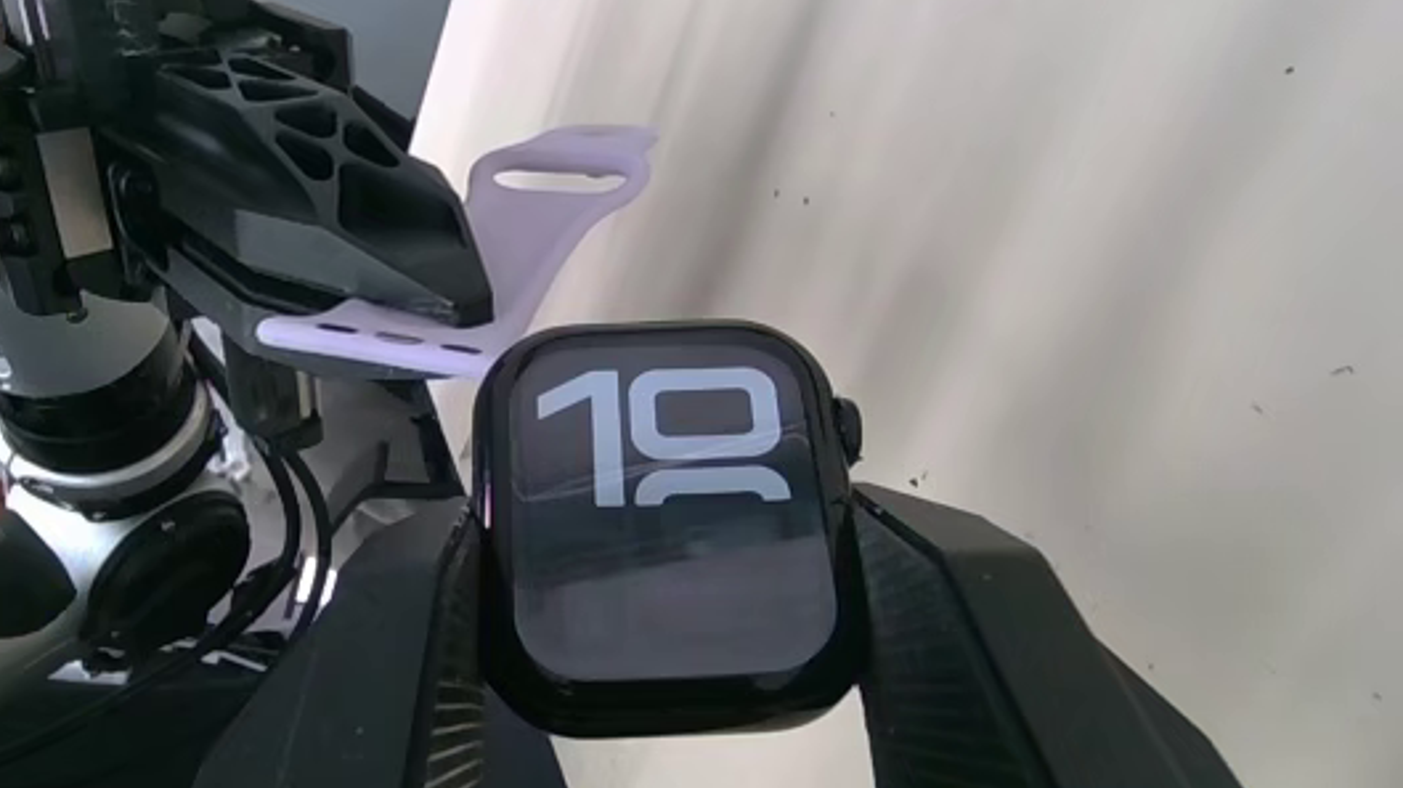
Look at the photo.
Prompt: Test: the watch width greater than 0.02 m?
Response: yes

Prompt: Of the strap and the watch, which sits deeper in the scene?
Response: The strap lies farther out.

